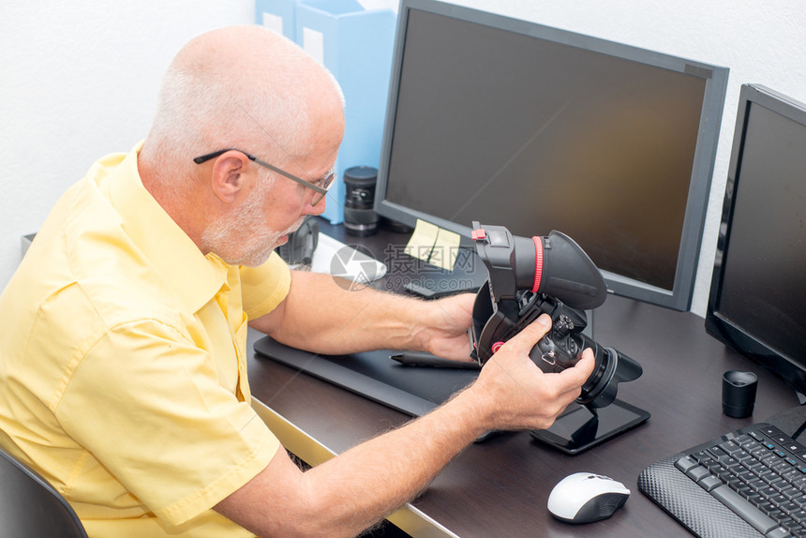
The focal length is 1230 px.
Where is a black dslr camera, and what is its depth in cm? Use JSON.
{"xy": [547, 293], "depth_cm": 137.7}
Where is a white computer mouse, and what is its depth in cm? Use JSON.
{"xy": [586, 498], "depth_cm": 131.7}
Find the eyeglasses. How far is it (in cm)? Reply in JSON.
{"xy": [311, 186], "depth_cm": 139.5}
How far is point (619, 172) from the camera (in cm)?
154.9
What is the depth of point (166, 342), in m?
1.266
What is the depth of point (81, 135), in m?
1.994
